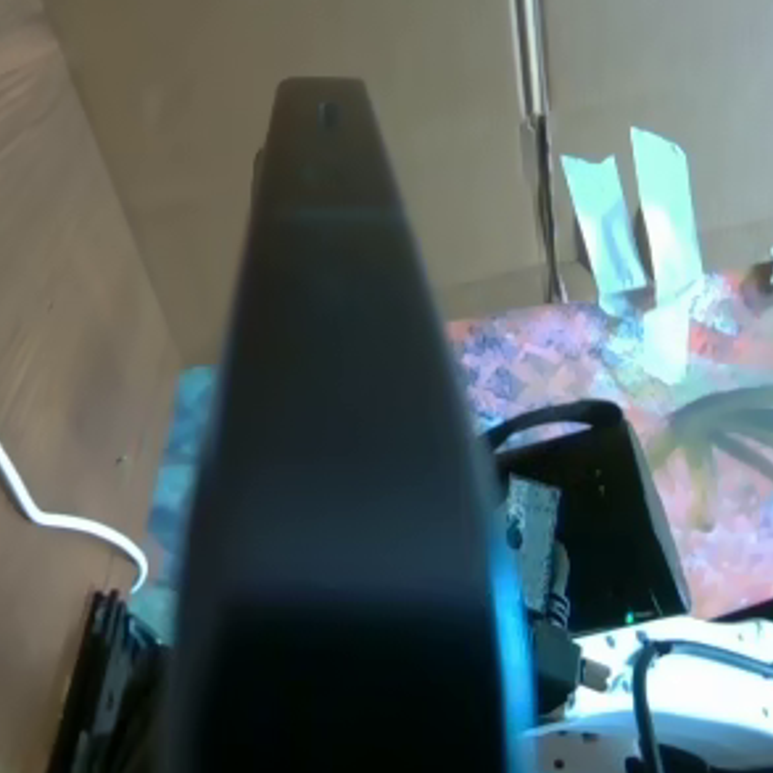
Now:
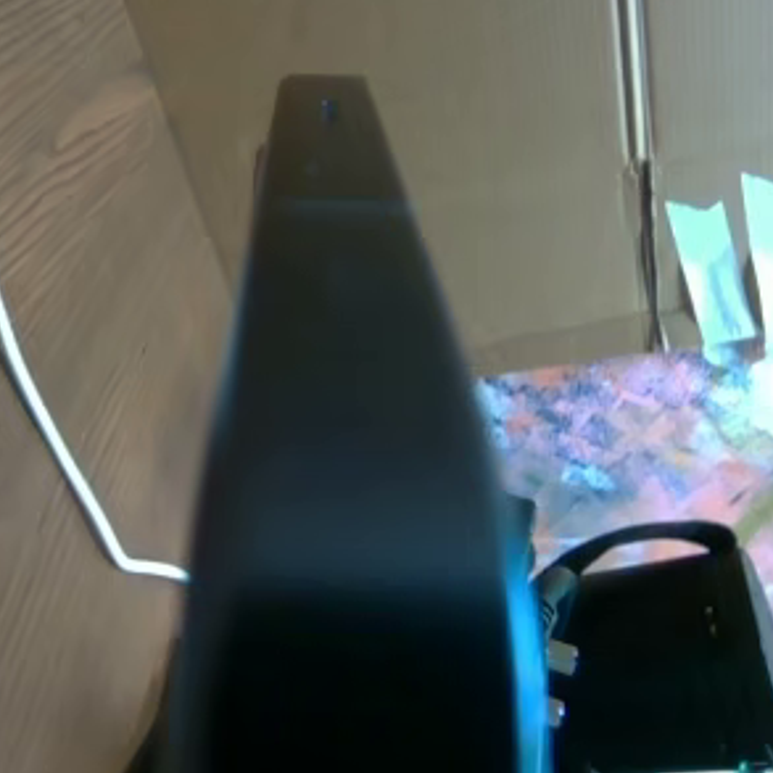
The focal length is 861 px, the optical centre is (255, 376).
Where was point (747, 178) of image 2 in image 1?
[636, 132]
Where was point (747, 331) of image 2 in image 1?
[639, 281]
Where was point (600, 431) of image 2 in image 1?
[505, 383]
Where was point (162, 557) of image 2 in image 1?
[76, 512]
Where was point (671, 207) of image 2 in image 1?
[566, 161]
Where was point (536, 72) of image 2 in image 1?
[436, 27]
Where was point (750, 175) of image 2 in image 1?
[638, 129]
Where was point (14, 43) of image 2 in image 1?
out of view
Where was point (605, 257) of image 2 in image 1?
[505, 211]
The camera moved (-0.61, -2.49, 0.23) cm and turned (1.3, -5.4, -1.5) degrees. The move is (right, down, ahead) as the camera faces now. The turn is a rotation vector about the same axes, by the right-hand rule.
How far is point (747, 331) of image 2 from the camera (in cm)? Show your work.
In image 1: (639, 281)
Lens distortion: small
Corrected for the turn = (639, 281) rotated by (-1.3, 5.4, 1.5) degrees = (742, 308)
Shift in y = 308 - 331 = -23 px
Pixels from centre = 308 - 376 = -68 px
Depth = (focal length * move down - pixels from centre * move ahead) / shift = (861 * (-2.49) - (-68) * 0.23) / (-23) = (-2143.89 - (-15.64)) / (-23) = -2128.25 / (-23) = 92.5 cm
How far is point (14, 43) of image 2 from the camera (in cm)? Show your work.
In image 1: out of view, so can't triangulate
Depth by eye ≈ 59.2 cm
